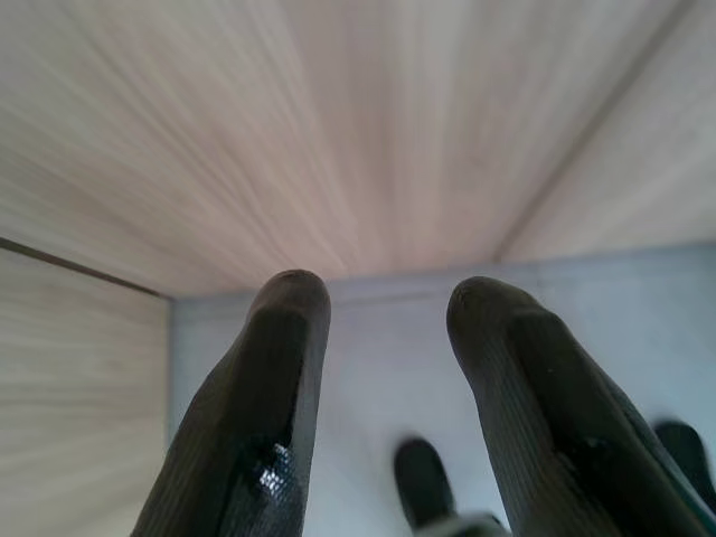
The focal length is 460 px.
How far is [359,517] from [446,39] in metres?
0.61

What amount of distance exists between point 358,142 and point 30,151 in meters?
0.18

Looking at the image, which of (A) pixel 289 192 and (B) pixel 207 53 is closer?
(B) pixel 207 53

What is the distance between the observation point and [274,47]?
0.624 feet

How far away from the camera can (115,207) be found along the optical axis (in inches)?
13.41

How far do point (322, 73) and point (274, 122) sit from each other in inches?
1.89

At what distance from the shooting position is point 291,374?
0.209 ft

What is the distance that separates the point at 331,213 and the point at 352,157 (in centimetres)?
10.4

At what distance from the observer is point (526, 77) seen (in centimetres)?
22.5

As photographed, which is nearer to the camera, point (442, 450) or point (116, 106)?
point (116, 106)

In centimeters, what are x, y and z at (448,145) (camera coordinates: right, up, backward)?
(5.6, 7.6, -28.9)

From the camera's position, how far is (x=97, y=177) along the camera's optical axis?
0.956ft

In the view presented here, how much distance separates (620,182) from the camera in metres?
0.38

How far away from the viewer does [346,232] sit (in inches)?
17.67

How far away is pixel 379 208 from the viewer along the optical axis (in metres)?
0.39

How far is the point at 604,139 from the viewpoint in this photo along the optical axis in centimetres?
29.5

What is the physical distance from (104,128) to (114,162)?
0.04 metres

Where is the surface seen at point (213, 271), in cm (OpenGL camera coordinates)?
(-18.0, -0.8, -55.8)

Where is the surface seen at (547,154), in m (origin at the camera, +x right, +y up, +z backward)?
(0.128, 0.076, -0.312)

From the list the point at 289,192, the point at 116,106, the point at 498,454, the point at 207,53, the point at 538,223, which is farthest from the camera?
the point at 538,223

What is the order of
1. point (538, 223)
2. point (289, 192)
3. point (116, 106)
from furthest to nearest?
1. point (538, 223)
2. point (289, 192)
3. point (116, 106)

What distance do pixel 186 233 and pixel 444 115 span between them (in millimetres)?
264

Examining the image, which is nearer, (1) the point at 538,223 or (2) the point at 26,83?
(2) the point at 26,83
